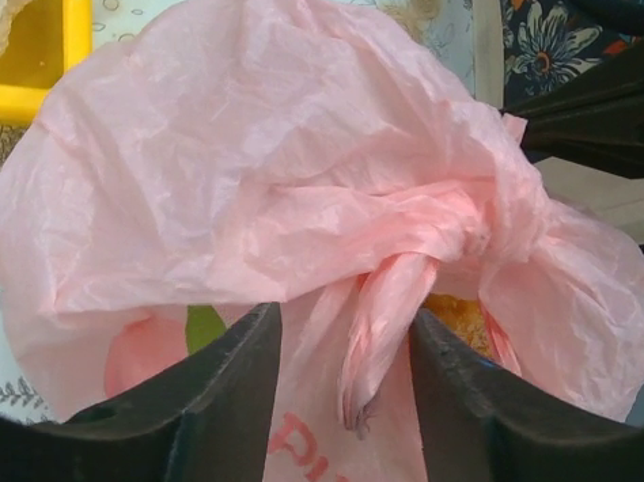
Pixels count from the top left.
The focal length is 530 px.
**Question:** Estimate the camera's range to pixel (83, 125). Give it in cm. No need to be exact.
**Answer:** 17 cm

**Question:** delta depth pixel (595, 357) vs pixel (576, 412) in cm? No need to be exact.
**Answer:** 10 cm

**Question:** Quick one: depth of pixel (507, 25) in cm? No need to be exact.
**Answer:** 41 cm

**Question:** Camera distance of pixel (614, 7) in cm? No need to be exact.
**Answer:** 27 cm

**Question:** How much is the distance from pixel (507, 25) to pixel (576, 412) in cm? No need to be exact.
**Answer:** 40 cm

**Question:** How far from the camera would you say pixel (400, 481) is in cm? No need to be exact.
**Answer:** 16 cm

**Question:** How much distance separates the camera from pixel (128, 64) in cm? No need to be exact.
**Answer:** 18 cm

